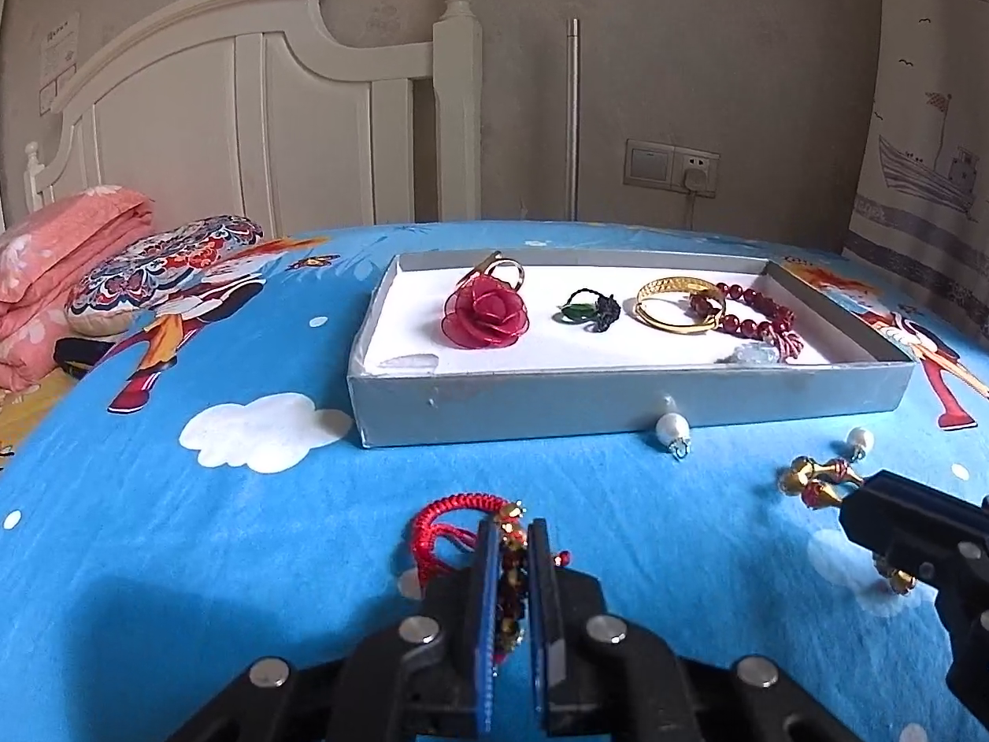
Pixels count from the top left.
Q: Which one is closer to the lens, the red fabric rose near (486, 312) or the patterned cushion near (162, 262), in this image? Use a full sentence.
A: Looking at the red fabric rose near (486, 312) and the patterned cushion near (162, 262), the camera sits closer to the red fabric rose.
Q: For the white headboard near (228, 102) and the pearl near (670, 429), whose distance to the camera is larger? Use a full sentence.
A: Of the white headboard near (228, 102) and the pearl near (670, 429), the one farther from the camera is the white headboard.
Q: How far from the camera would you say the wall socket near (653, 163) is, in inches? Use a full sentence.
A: The camera is separated from the wall socket near (653, 163) by 30.1 inches.
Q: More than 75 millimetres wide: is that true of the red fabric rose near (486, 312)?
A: No.
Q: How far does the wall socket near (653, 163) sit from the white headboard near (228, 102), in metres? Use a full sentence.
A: The wall socket near (653, 163) lies at a distance from the white headboard near (228, 102) of about 0.869 metres.
